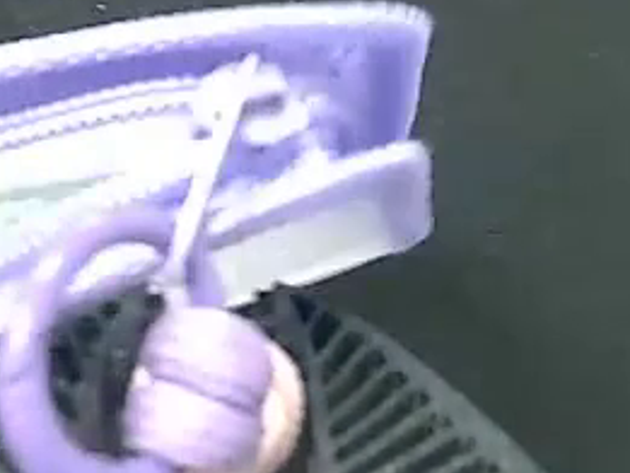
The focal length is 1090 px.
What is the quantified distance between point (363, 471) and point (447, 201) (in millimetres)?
260

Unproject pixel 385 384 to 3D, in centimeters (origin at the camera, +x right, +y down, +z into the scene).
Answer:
(0.7, 1.5, 11.1)

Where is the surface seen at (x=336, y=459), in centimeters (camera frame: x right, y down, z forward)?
(0.2, 2.0, 10.3)

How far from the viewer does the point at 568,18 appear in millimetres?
381

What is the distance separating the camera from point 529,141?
368 millimetres

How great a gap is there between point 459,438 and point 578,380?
262mm

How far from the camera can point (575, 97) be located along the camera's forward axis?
375 mm

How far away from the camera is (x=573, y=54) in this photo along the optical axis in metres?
0.378

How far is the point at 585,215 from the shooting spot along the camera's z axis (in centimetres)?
36.7

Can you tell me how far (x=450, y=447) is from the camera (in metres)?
0.102

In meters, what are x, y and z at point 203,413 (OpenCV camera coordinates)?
(-0.011, 0.018, 0.112)

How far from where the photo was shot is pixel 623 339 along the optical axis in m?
0.361

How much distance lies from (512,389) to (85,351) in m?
0.250

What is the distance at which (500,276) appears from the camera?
13.98 inches

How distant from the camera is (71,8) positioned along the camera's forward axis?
338 millimetres
